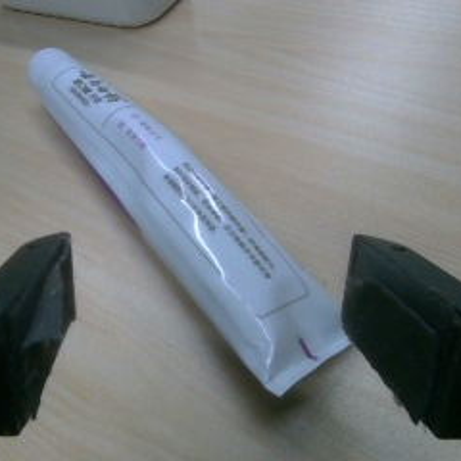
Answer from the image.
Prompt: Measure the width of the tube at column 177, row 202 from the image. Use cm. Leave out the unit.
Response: 3.1

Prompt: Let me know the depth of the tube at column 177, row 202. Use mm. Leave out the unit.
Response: 139

